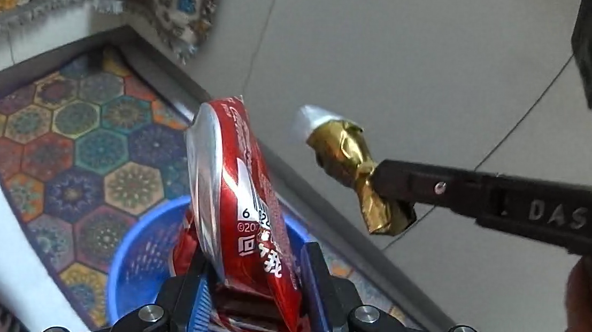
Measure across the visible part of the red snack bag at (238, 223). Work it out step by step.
Actual size ~ 6.0 cm
Endpoints: (208, 103), (257, 295)
Size in the image = sqrt((257 - 208)**2 + (295 - 103)**2) = 198 px
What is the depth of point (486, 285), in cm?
46.5
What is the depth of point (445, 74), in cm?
38.5
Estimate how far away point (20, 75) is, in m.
0.69
